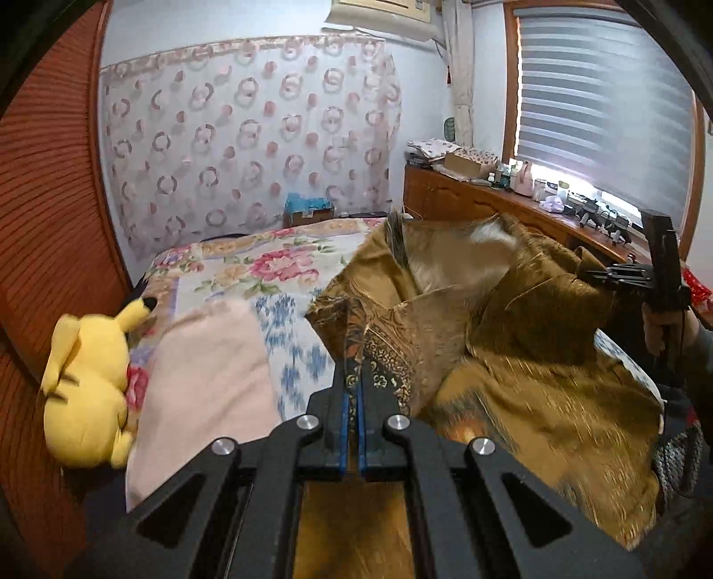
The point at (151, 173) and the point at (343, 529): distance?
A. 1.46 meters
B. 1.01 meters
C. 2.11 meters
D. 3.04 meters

C.

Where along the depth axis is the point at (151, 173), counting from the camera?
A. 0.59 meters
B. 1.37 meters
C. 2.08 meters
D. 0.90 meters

B.

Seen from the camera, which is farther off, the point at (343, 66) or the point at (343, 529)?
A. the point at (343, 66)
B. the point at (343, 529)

A.

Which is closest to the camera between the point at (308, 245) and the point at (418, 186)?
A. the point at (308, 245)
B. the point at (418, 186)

A.

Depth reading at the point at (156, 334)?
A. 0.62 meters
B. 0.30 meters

A.

